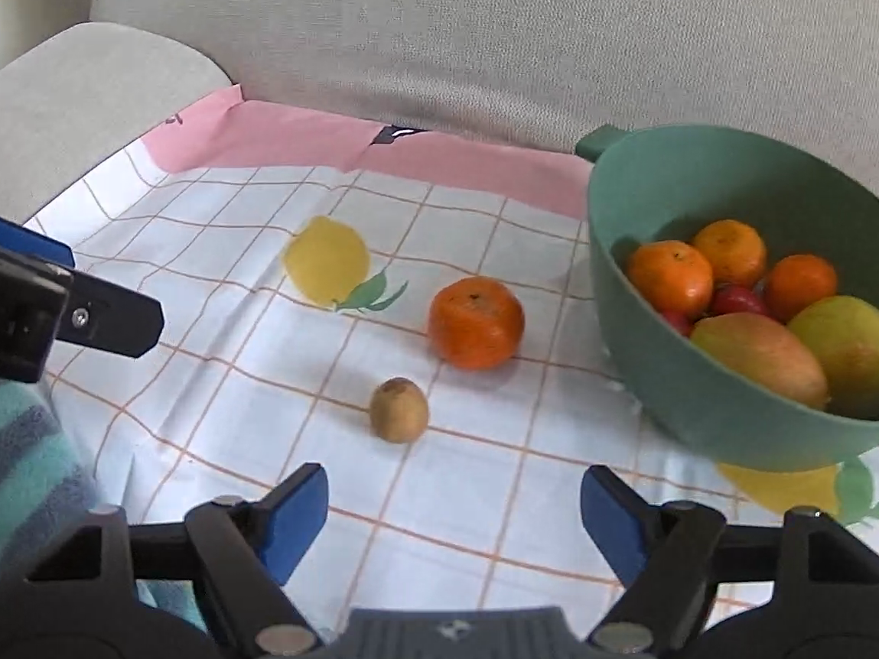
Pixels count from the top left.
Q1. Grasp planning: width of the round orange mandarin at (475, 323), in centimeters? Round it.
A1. Roughly 4 cm

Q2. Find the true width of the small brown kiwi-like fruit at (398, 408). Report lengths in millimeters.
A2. Roughly 26 mm

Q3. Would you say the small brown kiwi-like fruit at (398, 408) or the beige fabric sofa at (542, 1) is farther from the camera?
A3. The beige fabric sofa

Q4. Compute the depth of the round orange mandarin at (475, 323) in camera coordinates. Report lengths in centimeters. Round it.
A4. Roughly 25 cm

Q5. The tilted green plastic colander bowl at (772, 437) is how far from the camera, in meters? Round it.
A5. Roughly 0.18 m

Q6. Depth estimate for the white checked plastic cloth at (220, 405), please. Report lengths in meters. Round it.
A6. Roughly 0.26 m

